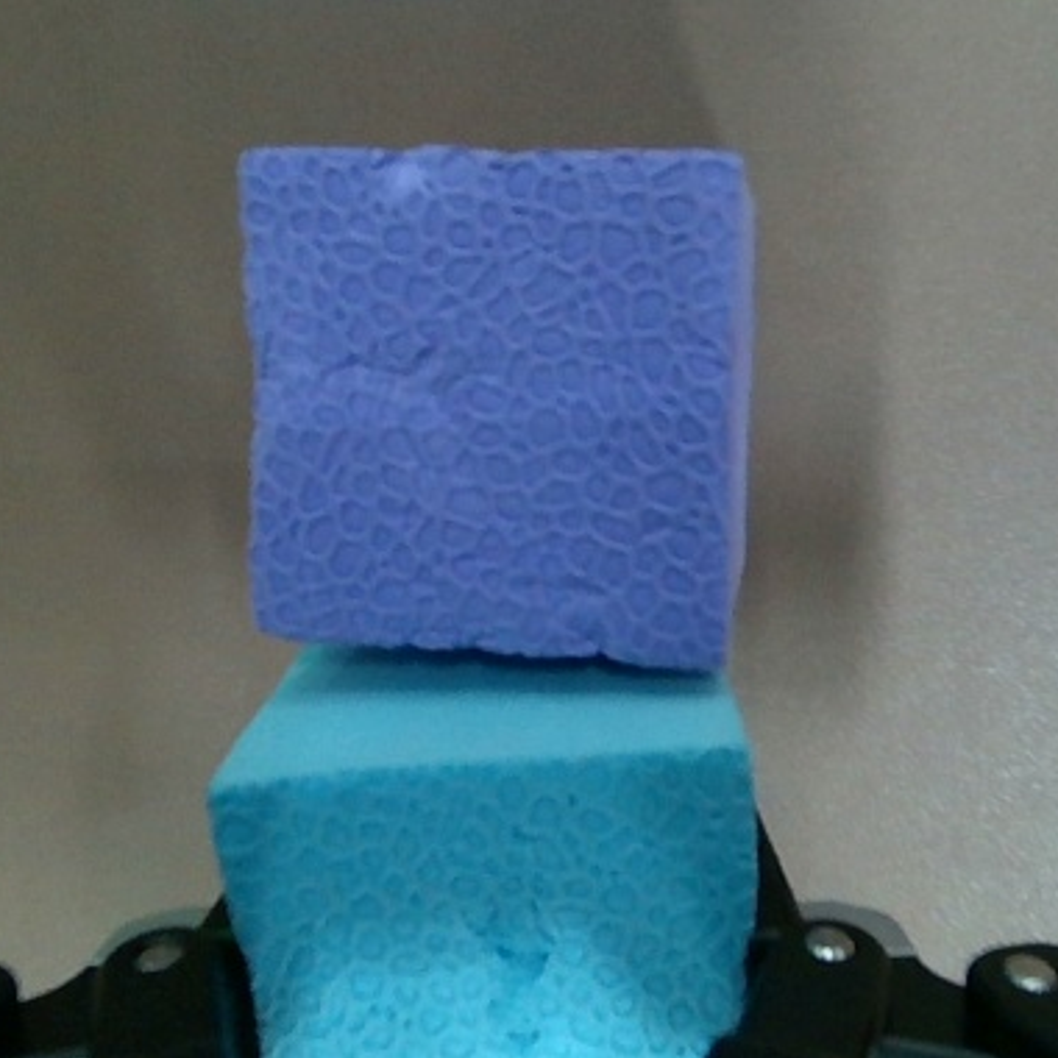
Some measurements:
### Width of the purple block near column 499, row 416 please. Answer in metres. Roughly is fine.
approx. 0.05 metres

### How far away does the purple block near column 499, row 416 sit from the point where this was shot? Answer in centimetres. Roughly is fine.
approx. 12 centimetres

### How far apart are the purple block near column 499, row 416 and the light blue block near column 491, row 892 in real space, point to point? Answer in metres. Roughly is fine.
approx. 0.05 metres

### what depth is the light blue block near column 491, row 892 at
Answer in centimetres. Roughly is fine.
approx. 12 centimetres

